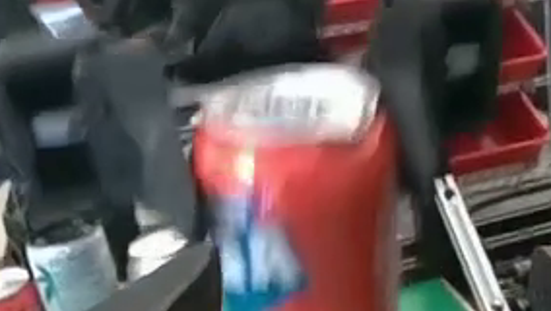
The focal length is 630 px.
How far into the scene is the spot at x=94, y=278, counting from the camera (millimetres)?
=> 503 mm.
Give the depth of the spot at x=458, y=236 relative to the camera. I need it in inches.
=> 23.0 in.
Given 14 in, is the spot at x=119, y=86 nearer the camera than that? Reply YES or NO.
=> YES.
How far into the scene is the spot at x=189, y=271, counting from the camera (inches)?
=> 3.7 in.
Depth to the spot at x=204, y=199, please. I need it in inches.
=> 6.9 in.
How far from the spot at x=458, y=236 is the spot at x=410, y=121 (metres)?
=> 0.416 m.
